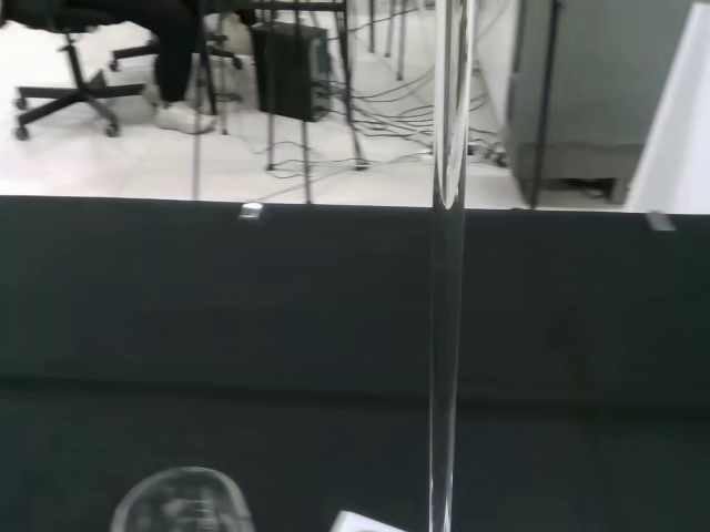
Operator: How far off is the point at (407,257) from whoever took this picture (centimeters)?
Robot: 75.6 centimeters, roughly.
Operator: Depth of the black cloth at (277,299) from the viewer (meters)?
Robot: I'd estimate 0.689 meters.
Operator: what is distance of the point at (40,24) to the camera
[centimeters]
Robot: Looks like 254.8 centimeters.
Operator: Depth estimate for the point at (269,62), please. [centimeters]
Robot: 258.7 centimeters, roughly.
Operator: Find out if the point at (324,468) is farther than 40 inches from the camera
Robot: No
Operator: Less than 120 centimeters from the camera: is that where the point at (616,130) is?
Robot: No
